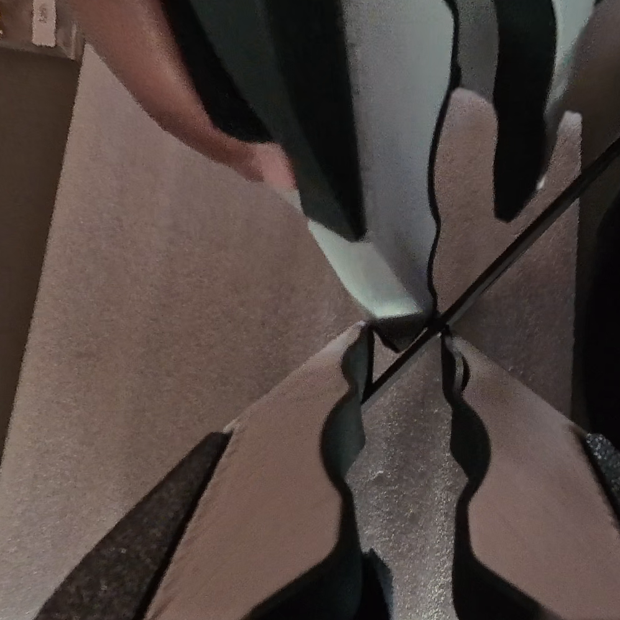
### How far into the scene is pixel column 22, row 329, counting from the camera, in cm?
27.8 cm.

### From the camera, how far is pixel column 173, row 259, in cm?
28.5 cm.

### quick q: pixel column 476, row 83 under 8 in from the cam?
Yep.

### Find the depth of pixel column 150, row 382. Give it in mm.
267 mm.

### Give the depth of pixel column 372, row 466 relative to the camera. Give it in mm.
251 mm.

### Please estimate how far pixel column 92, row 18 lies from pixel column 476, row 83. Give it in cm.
9.5 cm.

